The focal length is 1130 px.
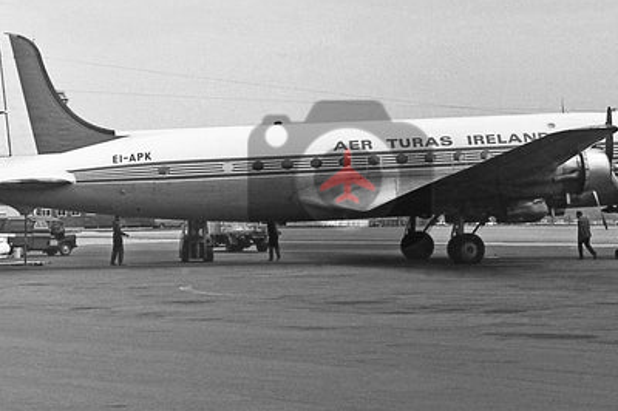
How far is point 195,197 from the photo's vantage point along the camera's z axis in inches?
1307

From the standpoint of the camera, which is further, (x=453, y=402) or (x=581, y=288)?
(x=581, y=288)

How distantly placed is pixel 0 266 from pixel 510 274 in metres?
17.1

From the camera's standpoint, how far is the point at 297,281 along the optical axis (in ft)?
85.2

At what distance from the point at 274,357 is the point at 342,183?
2140cm

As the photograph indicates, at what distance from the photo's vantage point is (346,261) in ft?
116

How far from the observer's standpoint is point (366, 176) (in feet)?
111

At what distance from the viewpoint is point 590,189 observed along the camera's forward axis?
33.4m

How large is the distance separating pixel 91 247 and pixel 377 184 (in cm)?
2917

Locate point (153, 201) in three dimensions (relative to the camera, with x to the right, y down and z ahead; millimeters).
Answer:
(-4514, -115, 33119)

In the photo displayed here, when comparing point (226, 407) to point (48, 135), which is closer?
point (226, 407)

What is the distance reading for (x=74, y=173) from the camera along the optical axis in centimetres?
3281

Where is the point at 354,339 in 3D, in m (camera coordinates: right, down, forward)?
(0.57, 1.67, 14.24)

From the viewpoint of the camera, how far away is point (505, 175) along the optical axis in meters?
31.1

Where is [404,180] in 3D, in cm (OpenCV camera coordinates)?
(285, -76, 3387)

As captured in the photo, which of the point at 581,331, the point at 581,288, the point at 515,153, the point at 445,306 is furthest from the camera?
the point at 515,153

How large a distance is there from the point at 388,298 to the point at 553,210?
14.4 metres

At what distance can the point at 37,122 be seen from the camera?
33.6 meters

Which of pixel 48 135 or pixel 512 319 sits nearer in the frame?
pixel 512 319

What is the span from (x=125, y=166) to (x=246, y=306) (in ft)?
47.2

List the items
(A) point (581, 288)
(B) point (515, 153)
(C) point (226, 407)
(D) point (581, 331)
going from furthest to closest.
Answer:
(B) point (515, 153)
(A) point (581, 288)
(D) point (581, 331)
(C) point (226, 407)

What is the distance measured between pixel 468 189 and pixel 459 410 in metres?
22.9

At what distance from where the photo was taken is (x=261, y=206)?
33665mm
